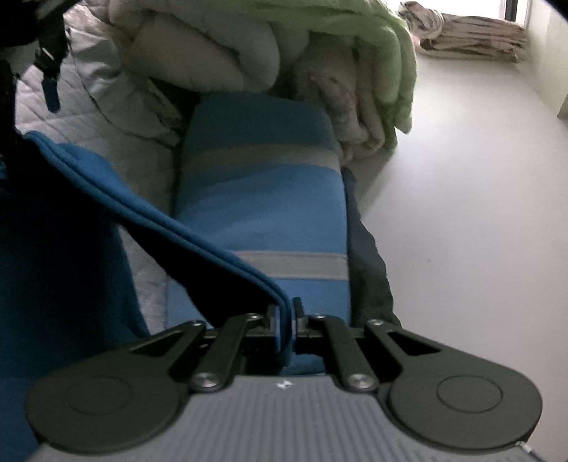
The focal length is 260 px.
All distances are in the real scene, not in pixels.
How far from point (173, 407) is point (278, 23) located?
56.1cm

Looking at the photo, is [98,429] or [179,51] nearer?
[98,429]

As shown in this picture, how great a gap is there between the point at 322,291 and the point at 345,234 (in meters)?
0.12

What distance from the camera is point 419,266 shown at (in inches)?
27.30

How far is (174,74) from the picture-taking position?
395mm

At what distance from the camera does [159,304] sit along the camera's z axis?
39.8cm

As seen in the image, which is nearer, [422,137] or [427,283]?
[427,283]

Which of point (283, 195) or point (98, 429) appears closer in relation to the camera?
point (98, 429)

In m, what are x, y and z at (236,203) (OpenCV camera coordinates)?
(-0.073, -0.059, 0.433)

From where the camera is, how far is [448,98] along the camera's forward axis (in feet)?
2.84

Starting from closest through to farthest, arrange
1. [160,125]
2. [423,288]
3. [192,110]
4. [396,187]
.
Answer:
[160,125]
[192,110]
[423,288]
[396,187]

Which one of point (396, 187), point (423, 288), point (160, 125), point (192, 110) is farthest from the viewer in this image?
point (396, 187)

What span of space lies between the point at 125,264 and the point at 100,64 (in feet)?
1.05

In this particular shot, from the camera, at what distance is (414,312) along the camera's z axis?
0.65 metres

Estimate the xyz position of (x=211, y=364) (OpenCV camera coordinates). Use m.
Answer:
(-0.018, 0.033, 0.062)

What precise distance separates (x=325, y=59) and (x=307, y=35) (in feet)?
0.23

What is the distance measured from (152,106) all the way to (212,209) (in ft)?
0.78

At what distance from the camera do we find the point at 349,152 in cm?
79.9

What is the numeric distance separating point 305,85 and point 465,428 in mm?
614

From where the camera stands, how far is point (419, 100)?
90.4 cm

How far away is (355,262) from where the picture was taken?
446 millimetres

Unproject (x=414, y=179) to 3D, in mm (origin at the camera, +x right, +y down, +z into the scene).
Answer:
(452, -201, 791)

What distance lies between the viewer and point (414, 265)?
699 mm
